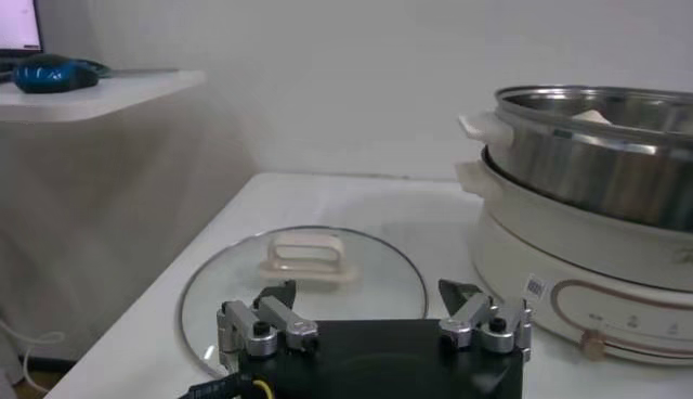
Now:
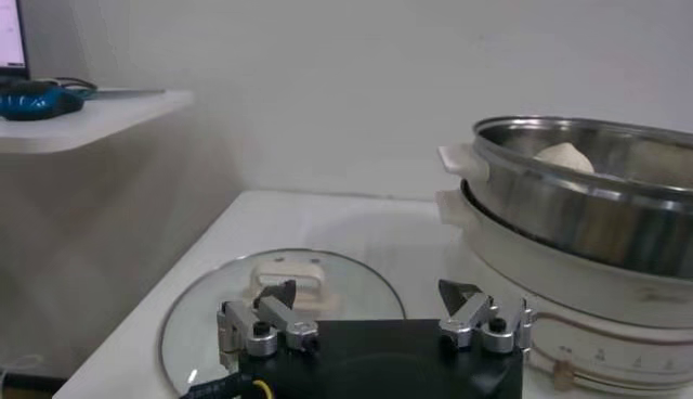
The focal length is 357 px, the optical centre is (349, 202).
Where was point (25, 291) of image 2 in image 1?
[47, 275]
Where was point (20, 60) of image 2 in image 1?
[35, 42]
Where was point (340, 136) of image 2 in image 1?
[354, 114]
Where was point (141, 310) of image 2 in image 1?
[159, 284]
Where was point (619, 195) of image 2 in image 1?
[656, 149]
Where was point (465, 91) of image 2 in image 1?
[482, 65]
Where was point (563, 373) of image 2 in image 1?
[593, 342]
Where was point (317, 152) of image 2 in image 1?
[331, 132]
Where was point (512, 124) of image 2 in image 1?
[534, 93]
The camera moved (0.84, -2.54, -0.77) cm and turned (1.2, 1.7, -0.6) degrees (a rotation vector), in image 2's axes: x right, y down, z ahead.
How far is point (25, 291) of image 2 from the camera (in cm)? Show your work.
Match in image 1: (47, 275)
Lens distortion: small
With the camera's turn undone = (47, 275) rotated by (-1.2, -1.7, 0.6) degrees = (26, 282)
Disparity in y = 282 − 291 = -9 px, too small to triangulate
Depth ≈ 94.5 cm
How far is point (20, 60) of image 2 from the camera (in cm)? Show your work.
Match in image 1: (35, 42)
Lens distortion: small
With the camera's turn undone = (35, 42) rotated by (-1.2, -1.7, 0.6) degrees = (21, 43)
Disparity in y = 43 − 60 = -17 px
Pixels from centre = 43 − 202 = -159 px
Depth = (focal length × move down − pixels from centre × move ahead) / disparity = (357 × (-2.54) − (-159) × (-0.77)) / (-17) = (-906.78 − 122.43) / (-17) = -1029.21 / (-17) = 60.5 cm
